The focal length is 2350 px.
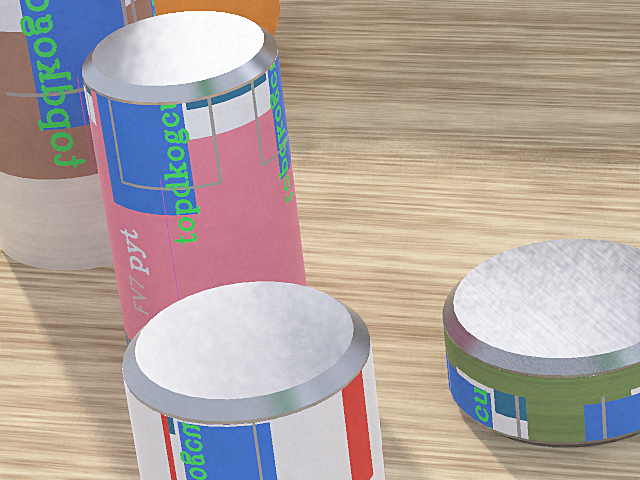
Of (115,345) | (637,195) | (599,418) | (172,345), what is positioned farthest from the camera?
(637,195)

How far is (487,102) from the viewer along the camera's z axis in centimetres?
99.8

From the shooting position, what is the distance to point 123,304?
818mm

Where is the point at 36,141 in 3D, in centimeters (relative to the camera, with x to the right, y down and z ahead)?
(-10.7, -3.7, 88.2)

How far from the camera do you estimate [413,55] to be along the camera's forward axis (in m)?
1.05

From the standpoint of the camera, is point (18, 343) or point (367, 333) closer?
point (367, 333)

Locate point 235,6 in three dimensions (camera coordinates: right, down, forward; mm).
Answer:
(-36, -101, 1012)

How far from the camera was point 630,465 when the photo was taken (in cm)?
75.9

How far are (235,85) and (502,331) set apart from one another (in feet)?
0.39

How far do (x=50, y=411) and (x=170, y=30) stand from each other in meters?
0.14

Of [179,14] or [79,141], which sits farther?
[79,141]

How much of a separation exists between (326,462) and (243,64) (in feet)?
0.66

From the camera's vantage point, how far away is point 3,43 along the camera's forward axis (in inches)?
34.01

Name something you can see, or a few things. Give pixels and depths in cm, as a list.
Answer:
- can [192,159]: 76.7 cm

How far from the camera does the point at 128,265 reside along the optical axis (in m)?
0.80

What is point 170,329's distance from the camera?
2.052 feet

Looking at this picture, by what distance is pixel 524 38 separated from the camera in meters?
1.05

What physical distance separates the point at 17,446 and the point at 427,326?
0.503 ft
